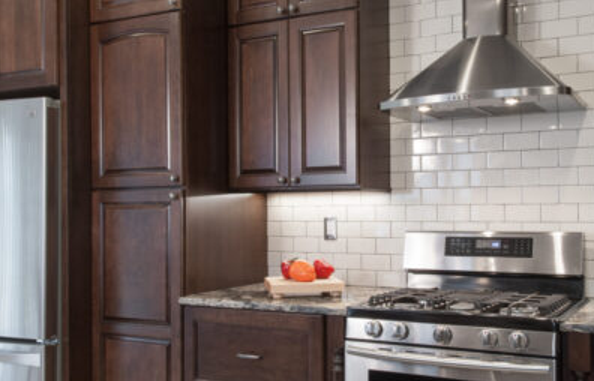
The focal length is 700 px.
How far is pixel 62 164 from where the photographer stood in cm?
322

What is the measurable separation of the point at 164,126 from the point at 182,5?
537mm

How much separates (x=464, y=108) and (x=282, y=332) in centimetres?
117

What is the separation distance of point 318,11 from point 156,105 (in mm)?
834

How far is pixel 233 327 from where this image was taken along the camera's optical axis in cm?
295

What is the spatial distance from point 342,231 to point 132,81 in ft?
3.95

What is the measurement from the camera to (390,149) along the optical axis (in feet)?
10.9

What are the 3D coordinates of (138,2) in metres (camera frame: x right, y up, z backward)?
(-0.70, 0.84, -3.22)

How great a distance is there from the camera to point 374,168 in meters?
3.17

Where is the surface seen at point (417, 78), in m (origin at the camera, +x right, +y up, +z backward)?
(0.49, 0.46, -2.83)

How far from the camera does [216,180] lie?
3.31 metres

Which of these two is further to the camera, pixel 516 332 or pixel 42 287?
pixel 42 287

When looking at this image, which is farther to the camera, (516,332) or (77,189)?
(77,189)

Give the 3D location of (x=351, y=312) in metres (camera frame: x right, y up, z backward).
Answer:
(0.21, -0.46, -2.62)

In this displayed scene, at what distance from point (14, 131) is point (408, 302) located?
6.31 feet

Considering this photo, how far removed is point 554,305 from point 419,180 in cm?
97

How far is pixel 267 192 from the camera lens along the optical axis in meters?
3.53

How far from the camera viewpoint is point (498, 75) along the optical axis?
261 centimetres

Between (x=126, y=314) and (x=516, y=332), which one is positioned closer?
(x=516, y=332)

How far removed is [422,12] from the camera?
3.25 m

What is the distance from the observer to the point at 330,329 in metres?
2.69
